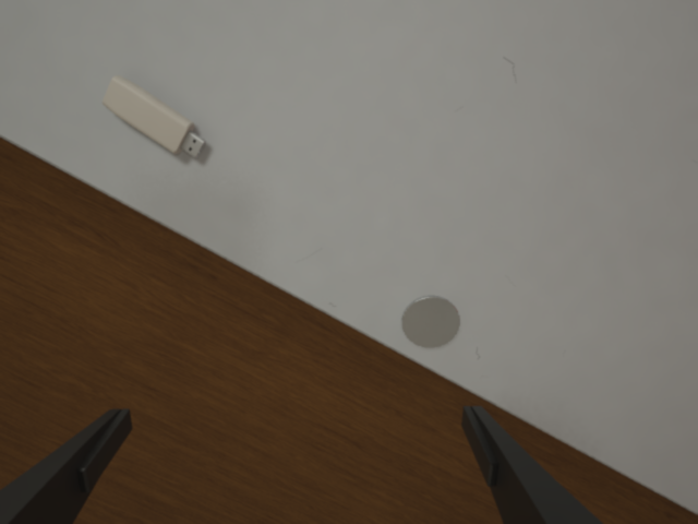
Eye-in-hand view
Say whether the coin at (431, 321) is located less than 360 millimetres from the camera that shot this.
Yes

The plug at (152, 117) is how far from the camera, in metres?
0.16 metres

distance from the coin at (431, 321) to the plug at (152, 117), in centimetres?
14 centimetres

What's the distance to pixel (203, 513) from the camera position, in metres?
1.22 metres

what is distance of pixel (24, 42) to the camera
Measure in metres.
0.16 metres

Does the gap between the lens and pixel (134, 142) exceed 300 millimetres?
No

